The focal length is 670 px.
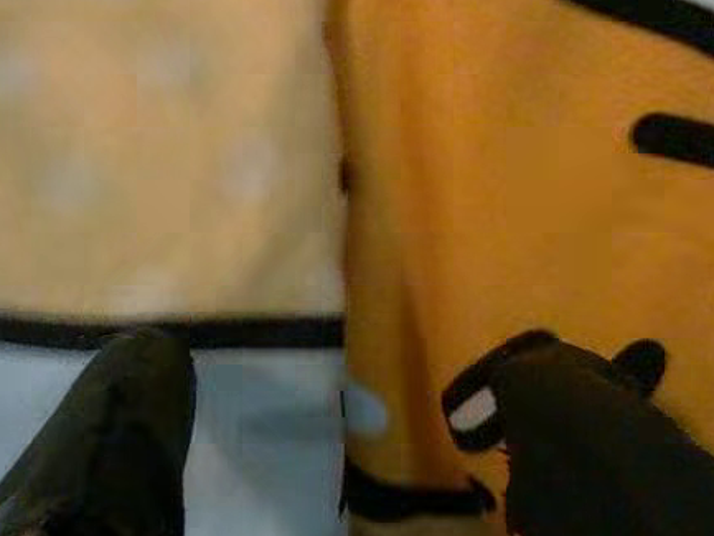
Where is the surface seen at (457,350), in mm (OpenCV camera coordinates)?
(18, 15, 120)

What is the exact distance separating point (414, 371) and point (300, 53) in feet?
0.196

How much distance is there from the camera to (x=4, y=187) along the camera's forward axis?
113mm

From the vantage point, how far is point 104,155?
11.5 cm

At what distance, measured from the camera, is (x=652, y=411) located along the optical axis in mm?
80

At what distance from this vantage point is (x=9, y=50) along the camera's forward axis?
117 millimetres

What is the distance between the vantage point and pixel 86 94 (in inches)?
4.57

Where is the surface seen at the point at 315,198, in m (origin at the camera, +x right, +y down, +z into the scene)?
(-0.008, -0.012, 0.120)

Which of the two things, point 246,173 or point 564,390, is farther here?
point 246,173

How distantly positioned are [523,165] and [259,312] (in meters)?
0.052

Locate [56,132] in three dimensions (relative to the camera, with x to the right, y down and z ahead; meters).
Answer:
(-0.053, -0.024, 0.115)

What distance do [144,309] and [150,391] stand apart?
0.039 metres

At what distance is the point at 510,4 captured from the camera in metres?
0.117

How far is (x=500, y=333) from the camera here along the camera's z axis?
0.119 m

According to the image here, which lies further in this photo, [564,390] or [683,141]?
[683,141]

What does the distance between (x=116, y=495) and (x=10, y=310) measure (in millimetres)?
60

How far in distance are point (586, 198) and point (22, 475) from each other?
0.095 meters

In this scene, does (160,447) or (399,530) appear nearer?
(160,447)

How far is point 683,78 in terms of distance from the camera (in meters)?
0.117

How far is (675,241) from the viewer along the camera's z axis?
0.116 metres
